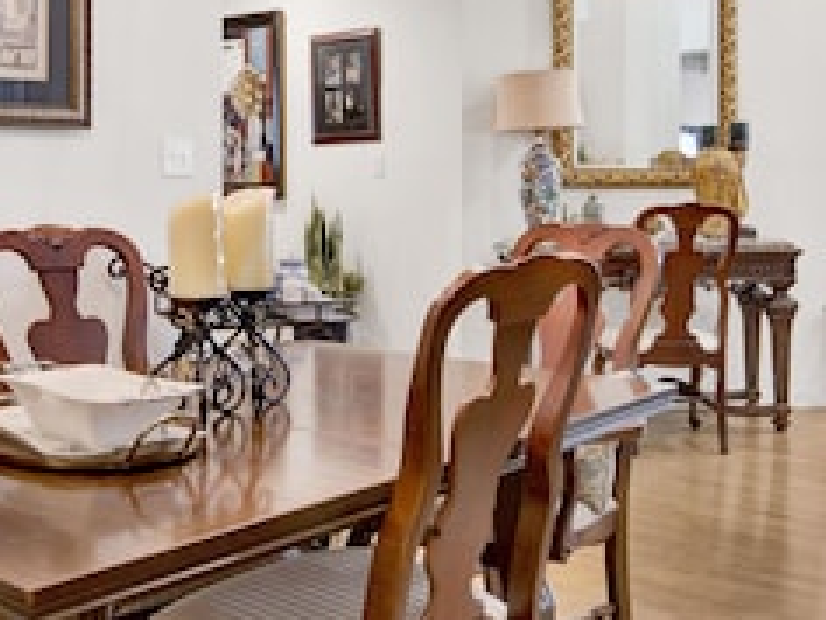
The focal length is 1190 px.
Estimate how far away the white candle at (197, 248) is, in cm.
174.4
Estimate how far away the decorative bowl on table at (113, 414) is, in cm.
163.1
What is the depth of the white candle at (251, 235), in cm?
175.5
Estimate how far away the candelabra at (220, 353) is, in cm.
190.4
